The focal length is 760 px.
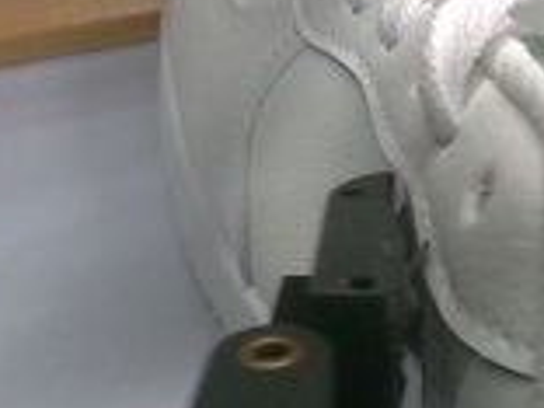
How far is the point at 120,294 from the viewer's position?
0.183 m

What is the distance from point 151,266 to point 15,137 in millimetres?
53

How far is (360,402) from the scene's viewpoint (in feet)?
0.266

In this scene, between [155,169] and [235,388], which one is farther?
[155,169]

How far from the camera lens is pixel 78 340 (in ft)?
0.577

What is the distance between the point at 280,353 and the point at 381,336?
0.037 ft

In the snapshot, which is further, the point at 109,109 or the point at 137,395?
the point at 109,109

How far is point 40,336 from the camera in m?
0.176

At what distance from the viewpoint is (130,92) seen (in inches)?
8.73

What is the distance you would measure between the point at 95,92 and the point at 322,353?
16.2 centimetres

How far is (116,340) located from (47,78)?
8.4cm

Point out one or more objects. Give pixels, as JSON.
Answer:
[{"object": "laces", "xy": [448, 78]}]

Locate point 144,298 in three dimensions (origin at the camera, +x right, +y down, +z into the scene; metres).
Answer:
(-0.028, 0.022, 0.183)

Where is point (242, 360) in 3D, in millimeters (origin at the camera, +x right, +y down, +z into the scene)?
(-3, 15, 74)

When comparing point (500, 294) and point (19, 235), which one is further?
point (19, 235)

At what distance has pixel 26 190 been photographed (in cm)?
20.1

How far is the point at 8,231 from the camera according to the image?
0.193 metres

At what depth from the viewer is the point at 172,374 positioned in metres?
0.171
